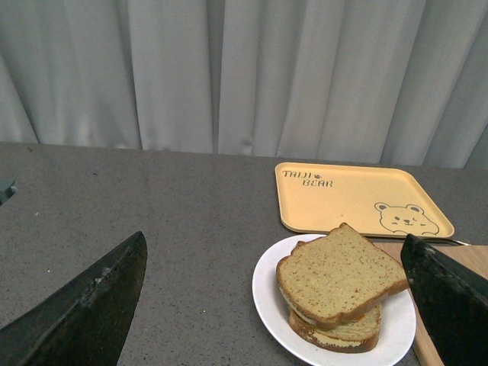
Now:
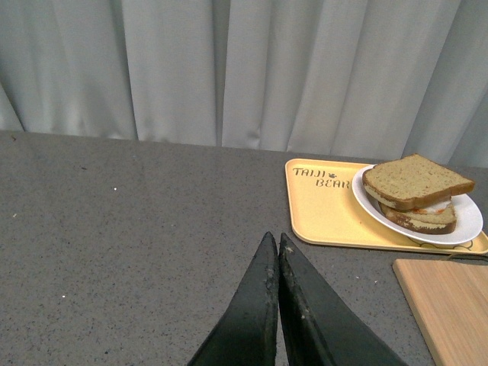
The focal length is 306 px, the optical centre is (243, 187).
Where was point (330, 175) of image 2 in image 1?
[315, 176]
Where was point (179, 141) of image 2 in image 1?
[179, 149]
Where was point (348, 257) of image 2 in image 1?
hidden
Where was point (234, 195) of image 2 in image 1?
[230, 194]
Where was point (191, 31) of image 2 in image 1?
[189, 52]
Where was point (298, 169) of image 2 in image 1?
[287, 171]
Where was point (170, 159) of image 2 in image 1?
[172, 165]
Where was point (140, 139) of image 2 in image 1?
[144, 148]
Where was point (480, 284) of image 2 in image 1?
hidden
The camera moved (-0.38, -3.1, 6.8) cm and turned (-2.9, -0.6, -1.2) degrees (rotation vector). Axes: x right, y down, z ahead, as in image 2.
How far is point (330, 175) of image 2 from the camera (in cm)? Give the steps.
In image 1: (315, 176)
Lens distortion: small
Corrected for the turn = (315, 176) rotated by (2.9, 0.6, 1.2) degrees = (319, 162)
Parallax in y = 162 - 175 = -13 px
Pixels from centre = 162 - 187 = -25 px
Depth = (focal length * move down - pixels from centre * move ahead) / parallax = (306 * (-3.1) - (-25) * 6.8) / (-13) = (-948.6 - (-170)) / (-13) = -778.6 / (-13) = 59.9 cm
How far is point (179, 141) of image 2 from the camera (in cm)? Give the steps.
In image 1: (179, 149)
Lens distortion: small
Corrected for the turn = (179, 149) rotated by (2.9, 0.6, 1.2) degrees = (183, 132)
Parallax in y = 132 - 141 = -9 px, too small to triangulate
Depth ≈ 67.7 cm
